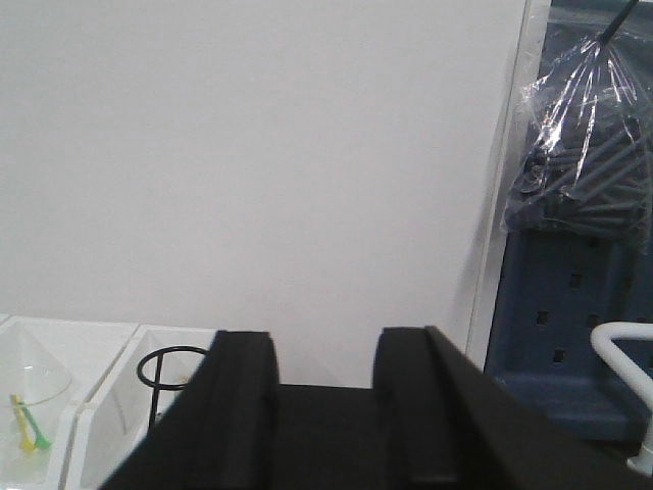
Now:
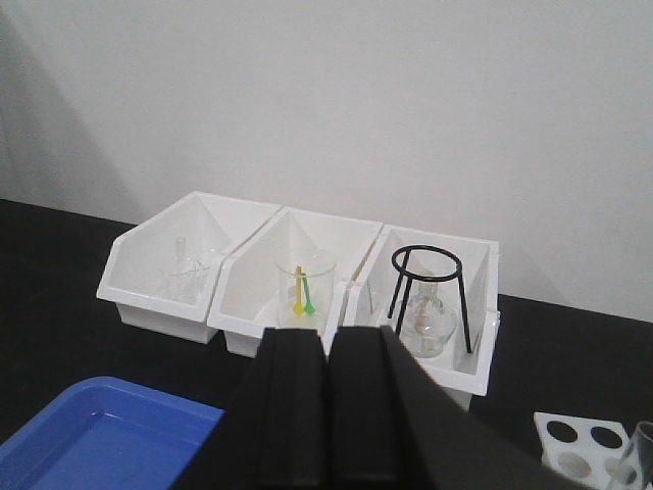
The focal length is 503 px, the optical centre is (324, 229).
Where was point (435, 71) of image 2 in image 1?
[184, 161]
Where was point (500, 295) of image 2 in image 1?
hidden
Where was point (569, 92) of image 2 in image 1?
[313, 181]
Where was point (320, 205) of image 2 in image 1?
[67, 310]
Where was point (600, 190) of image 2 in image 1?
[351, 270]
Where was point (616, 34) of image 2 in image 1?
[344, 130]
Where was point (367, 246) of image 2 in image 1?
[114, 355]
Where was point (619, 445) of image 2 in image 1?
out of view
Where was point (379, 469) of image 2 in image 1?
on the gripper
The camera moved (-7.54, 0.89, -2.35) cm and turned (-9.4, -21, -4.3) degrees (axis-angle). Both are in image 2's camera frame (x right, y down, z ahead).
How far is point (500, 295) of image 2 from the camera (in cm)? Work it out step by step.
Match in image 1: hidden, so can't triangulate
Depth: about 76.6 cm
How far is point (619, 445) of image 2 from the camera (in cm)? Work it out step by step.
Match in image 1: out of view, so can't triangulate
Depth: about 40.1 cm
